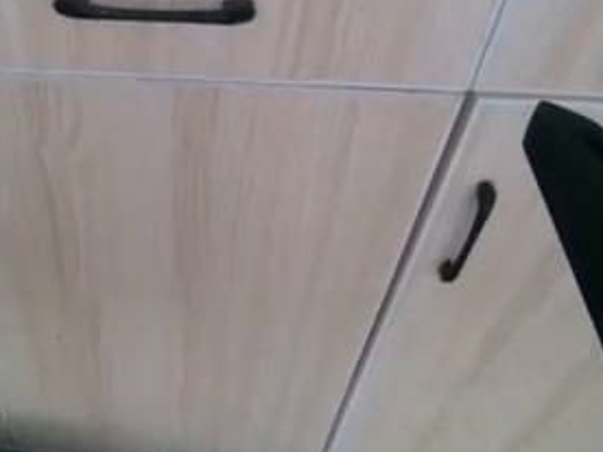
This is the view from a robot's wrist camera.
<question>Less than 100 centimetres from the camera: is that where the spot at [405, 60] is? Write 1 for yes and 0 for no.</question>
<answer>1</answer>
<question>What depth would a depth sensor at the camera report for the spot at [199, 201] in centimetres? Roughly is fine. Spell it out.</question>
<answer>Sixty centimetres</answer>
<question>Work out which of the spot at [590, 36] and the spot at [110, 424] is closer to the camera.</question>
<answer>The spot at [590, 36]</answer>
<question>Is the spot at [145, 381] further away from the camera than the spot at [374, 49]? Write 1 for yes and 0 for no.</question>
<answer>1</answer>
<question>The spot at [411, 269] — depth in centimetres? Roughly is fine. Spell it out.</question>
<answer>Seventy centimetres</answer>
